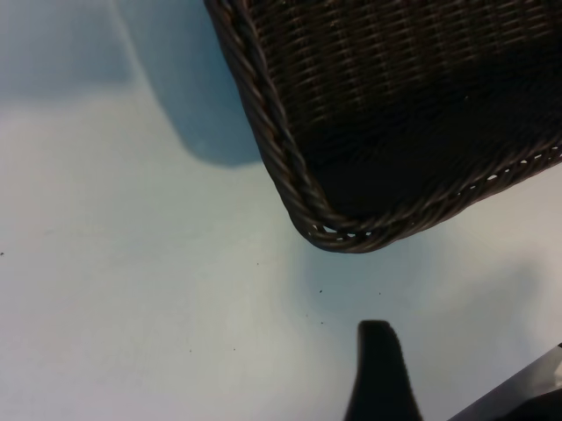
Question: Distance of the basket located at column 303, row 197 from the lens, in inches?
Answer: Close to 9.8 inches.

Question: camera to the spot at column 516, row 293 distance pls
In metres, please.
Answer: 0.493 metres from the camera.

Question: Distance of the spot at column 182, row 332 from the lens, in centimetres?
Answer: Looks like 37.2 centimetres.

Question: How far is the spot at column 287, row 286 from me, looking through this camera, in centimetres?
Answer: Depth: 39.5 centimetres.

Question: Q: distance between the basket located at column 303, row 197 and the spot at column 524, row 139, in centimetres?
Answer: About 15.6 centimetres apart.

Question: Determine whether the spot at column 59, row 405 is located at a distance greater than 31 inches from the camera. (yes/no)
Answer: No.

